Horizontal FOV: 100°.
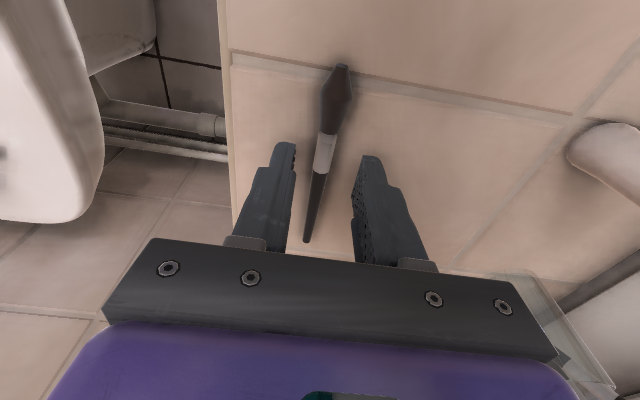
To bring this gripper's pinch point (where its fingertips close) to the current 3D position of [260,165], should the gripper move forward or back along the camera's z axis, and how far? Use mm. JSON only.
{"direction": "forward", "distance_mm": 29}

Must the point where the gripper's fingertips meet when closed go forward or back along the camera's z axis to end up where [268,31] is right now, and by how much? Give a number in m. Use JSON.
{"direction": "back", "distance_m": 0.023}

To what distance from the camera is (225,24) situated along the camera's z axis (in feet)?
0.420

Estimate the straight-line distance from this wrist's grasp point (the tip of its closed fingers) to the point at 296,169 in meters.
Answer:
0.036

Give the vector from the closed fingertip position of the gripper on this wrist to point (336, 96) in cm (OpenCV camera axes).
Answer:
(0.5, -3.4, -2.0)

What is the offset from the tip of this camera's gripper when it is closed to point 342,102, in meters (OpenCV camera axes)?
(0.008, -0.032, -0.018)

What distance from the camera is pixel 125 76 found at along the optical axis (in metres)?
0.605

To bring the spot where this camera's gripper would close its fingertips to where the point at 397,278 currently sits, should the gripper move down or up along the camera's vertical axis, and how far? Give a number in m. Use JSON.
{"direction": "down", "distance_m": 0.036}

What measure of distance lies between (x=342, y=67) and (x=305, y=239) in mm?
135

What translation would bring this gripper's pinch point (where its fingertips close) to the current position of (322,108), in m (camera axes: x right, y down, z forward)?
(-0.002, -0.031, -0.012)

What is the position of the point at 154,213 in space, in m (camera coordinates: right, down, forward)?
(-0.265, 0.022, 0.433)

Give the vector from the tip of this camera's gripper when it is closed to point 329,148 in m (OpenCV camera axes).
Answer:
(0.003, -0.014, 0.004)

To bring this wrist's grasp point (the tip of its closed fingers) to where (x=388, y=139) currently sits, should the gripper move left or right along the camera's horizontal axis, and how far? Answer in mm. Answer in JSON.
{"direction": "right", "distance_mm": 39}

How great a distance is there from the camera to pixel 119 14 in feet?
1.464

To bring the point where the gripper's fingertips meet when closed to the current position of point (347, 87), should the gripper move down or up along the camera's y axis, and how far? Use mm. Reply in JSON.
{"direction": "up", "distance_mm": 39}

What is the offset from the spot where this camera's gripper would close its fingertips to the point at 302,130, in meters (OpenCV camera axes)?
(-0.013, -0.026, 0.011)

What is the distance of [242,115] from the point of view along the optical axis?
0.519ft

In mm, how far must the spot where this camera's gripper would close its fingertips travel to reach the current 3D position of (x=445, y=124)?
76
